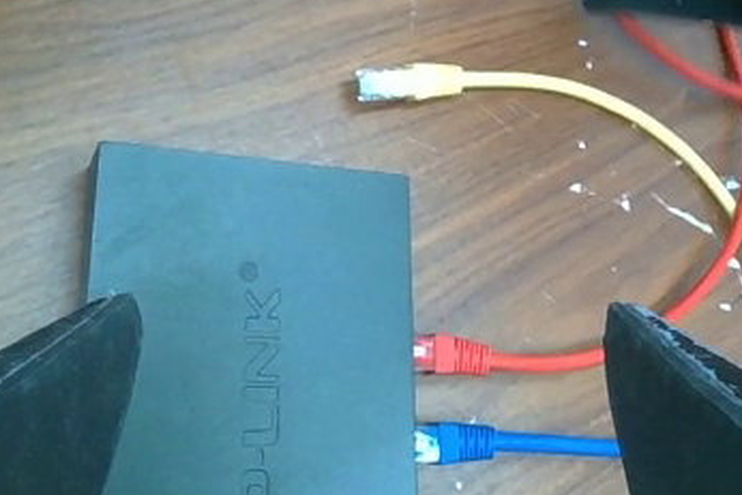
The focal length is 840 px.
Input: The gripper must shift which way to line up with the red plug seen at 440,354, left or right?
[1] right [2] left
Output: 1
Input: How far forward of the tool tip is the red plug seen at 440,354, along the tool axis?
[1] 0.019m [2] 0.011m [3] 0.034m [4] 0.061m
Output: 4
